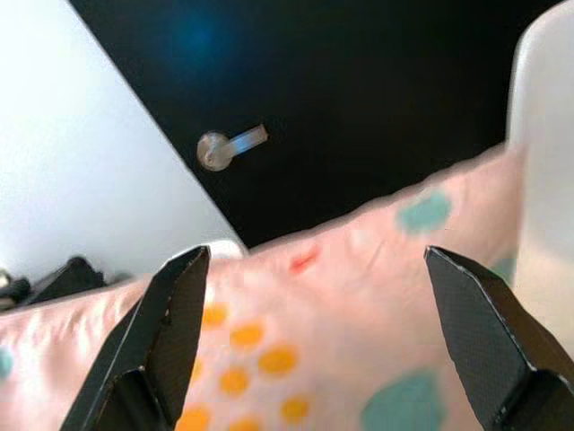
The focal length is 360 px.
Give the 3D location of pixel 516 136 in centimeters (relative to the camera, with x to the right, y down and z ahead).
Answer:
(37.7, -12.3, 60.5)

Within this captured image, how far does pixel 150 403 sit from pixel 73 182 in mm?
895

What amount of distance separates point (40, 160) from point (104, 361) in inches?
35.88

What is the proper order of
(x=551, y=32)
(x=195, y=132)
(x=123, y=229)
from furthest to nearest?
(x=123, y=229)
(x=195, y=132)
(x=551, y=32)

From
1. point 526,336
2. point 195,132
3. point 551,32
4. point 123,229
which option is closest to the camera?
point 526,336

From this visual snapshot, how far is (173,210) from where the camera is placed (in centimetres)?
85.3

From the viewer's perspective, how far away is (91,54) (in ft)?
2.321

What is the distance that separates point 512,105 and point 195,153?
0.568 metres

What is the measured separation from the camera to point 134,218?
862mm

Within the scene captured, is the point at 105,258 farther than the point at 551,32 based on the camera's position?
Yes

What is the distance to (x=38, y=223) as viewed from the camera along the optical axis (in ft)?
2.831

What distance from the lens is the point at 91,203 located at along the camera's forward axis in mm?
847

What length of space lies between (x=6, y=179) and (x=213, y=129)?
1.700 feet

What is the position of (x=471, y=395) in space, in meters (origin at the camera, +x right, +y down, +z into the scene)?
(0.044, 0.045, 0.088)

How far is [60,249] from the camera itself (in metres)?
0.888

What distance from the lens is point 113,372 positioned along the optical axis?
6.6 centimetres

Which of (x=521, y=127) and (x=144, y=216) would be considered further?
(x=144, y=216)

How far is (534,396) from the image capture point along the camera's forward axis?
0.066m

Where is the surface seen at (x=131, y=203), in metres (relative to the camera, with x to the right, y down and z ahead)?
(-0.367, -0.016, 0.847)

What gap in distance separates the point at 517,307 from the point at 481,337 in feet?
0.041

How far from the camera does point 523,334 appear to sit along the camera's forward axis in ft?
0.233

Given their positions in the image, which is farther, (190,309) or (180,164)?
(180,164)

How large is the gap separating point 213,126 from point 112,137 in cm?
25.8
